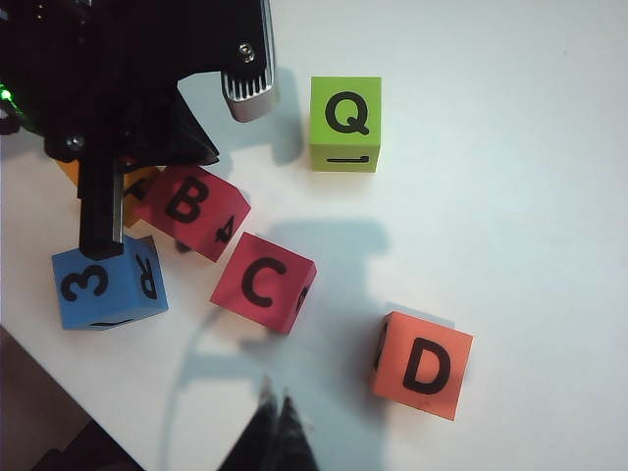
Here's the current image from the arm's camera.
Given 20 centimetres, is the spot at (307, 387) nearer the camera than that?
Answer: no
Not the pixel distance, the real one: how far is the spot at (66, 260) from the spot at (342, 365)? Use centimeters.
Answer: 19.9
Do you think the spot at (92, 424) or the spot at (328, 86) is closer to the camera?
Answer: spot at (328, 86)
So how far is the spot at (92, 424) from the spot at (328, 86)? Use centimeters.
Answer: 88.6
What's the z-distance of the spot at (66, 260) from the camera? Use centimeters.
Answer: 29.2
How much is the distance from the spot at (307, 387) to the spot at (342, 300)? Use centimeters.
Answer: 6.6
